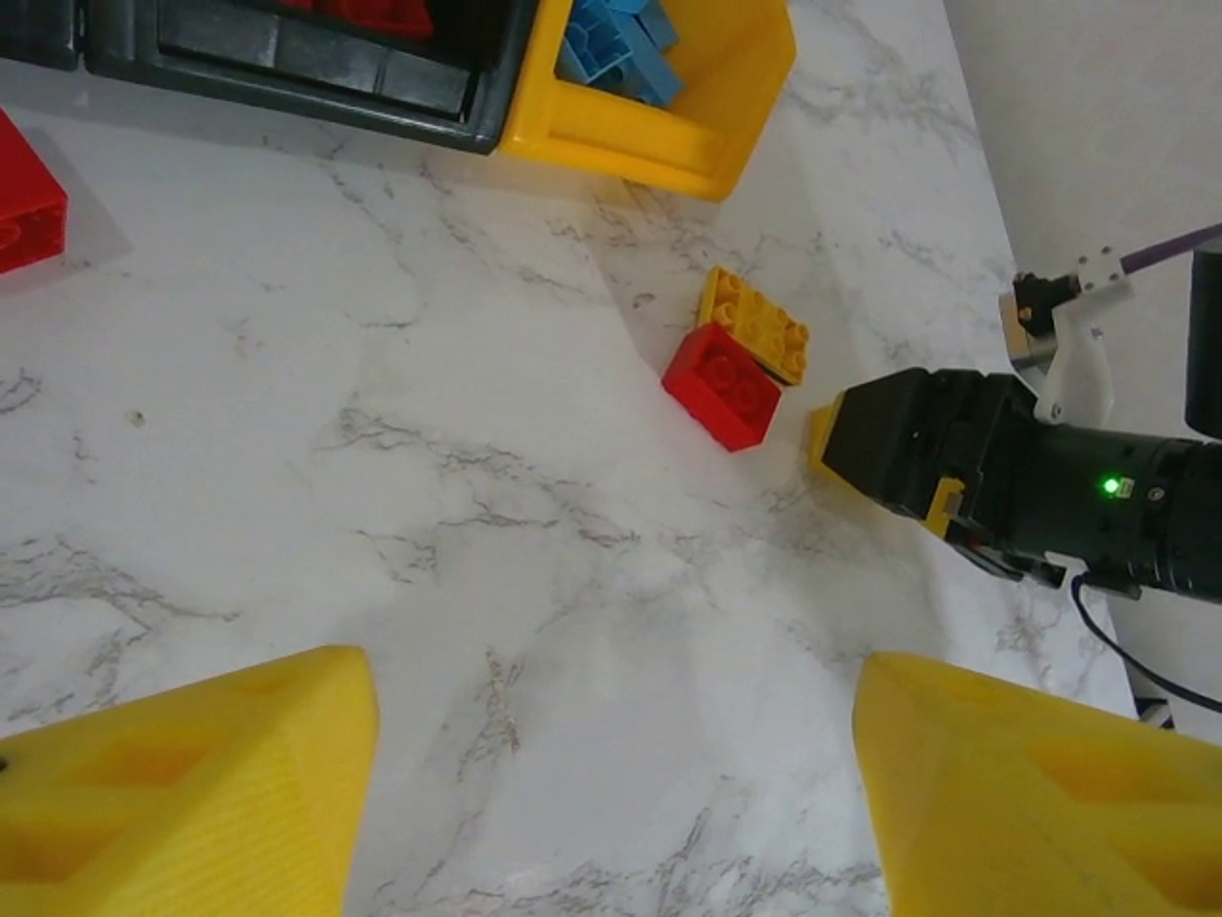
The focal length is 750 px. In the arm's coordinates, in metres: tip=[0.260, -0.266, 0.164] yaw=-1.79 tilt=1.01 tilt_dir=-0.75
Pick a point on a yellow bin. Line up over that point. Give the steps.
Yellow bin: at (648, 106)
Spot straight below the gripper: (281, 682)
Error right in the picture ≈ 0.106 m
Error up in the picture ≈ 0.237 m
Picture right, in the arm's axes = (cos(yaw), sin(yaw)) = (cos(-1.79), sin(-1.79)) = (-0.217, -0.976)
Picture up, in the arm's axes = (-sin(yaw), cos(yaw)) = (0.976, -0.217)
Move = error right · picture right + error up · picture up = 0.106 · (-0.217, -0.976) + 0.237 · (0.976, -0.217) = (0.208, -0.155) m
Goal = tip + move = (0.260, -0.266) + (0.208, -0.155) = (0.468, -0.421) m
Length of the move = √(0.208² + (-0.155)²) = 0.259 m
Lined up before the move (within 0.02 m)? 0.259 ≥ 0.02, so no
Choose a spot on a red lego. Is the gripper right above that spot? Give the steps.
Red lego: at (724, 384)
Spot straight below the gripper: (281, 682)
Error right in the picture ≈ 0.158 m
Error up in the picture ≈ 0.125 m
Picture right, in the arm's axes = (cos(yaw), sin(yaw)) = (cos(-1.79), sin(-1.79)) = (-0.217, -0.976)
Picture up, in the arm's axes = (-sin(yaw), cos(yaw)) = (0.976, -0.217)
Move = error right · picture right + error up · picture up = 0.158 · (-0.217, -0.976) + 0.125 · (0.976, -0.217) = (0.088, -0.181) m
Goal = tip + move = (0.260, -0.266) + (0.088, -0.181) = (0.348, -0.447) m
Length of the move = √(0.088² + (-0.181)²) = 0.201 m
Lined up (within 0.02 m)? 0.201 ≥ 0.02, so no
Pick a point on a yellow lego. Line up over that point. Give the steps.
Yellow lego: at (751, 321)
Spot straight below the gripper: (281, 682)
Error right in the picture ≈ 0.174 m
Error up in the picture ≈ 0.160 m
Picture right, in the arm's axes = (cos(yaw), sin(yaw)) = (cos(-1.79), sin(-1.79)) = (-0.217, -0.976)
Picture up, in the arm's axes = (-sin(yaw), cos(yaw)) = (0.976, -0.217)
Move = error right · picture right + error up · picture up = 0.174 · (-0.217, -0.976) + 0.160 · (0.976, -0.217) = (0.118, -0.205) m
Goal = tip + move = (0.260, -0.266) + (0.118, -0.205) = (0.378, -0.471) m
Length of the move = √(0.118² + (-0.205)²) = 0.237 m
Lined up before the move (within 0.02 m)? 0.237 ≥ 0.02, so no
